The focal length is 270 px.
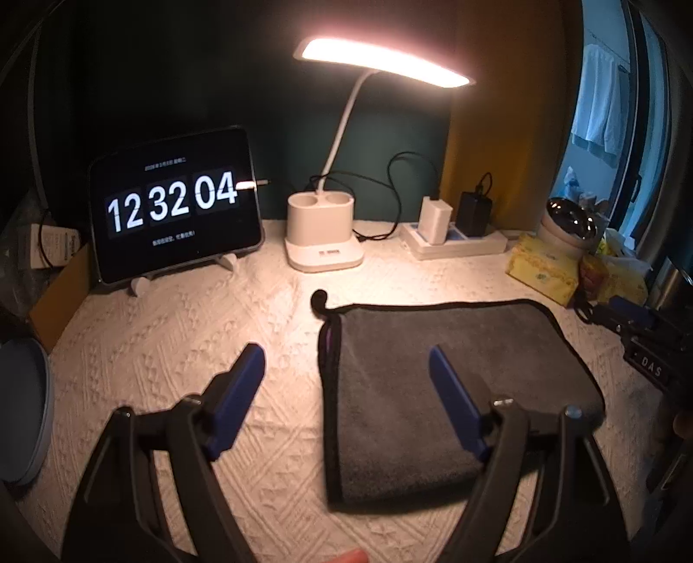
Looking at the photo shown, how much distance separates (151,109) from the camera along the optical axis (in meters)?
0.246

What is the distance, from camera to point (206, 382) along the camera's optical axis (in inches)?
7.77

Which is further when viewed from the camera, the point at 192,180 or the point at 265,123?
the point at 265,123

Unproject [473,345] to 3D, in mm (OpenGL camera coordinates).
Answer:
(133, -67, -245)

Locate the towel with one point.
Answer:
(430,391)

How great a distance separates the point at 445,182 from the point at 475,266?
0.157 meters

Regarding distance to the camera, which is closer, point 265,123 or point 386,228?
point 265,123

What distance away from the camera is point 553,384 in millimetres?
194

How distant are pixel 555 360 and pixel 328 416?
10.03 inches

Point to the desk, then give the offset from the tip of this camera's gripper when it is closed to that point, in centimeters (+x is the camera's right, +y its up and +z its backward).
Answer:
[173, 338], offset (-17.6, -2.5, -9.8)

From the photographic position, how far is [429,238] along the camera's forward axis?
0.366 metres

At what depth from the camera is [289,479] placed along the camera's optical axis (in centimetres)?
14.5

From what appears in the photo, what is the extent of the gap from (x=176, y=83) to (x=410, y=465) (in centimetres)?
49.3

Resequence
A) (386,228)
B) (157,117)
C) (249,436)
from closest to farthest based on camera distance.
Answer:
(249,436) < (157,117) < (386,228)

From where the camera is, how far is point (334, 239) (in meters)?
0.367

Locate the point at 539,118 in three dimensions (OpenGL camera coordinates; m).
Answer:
(0.320, 0.266, -0.284)

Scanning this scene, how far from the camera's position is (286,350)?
238 mm

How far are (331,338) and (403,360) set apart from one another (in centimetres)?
6.9

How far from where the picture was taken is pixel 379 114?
1.030 feet
